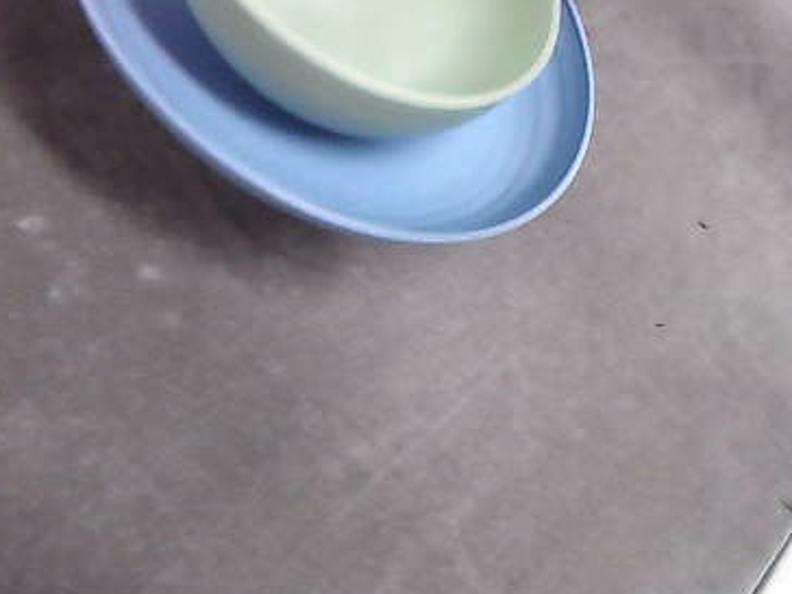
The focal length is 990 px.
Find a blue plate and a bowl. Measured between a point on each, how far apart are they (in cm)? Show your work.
Blue plate: pixel (475, 179), depth ~ 42.5 cm
Bowl: pixel (381, 20), depth ~ 43.6 cm
Offset across the image ~ 8.3 cm
Depth offset = 43.6 - 42.5 = 1.1 cm
Total distance = sqrt(offset across the image**2 + depth offset**2) = sqrt(8.3**2 + 1.1**2) = 8.4 cm
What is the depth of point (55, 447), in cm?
32.8
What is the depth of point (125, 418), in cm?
34.2
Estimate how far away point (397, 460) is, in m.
0.381
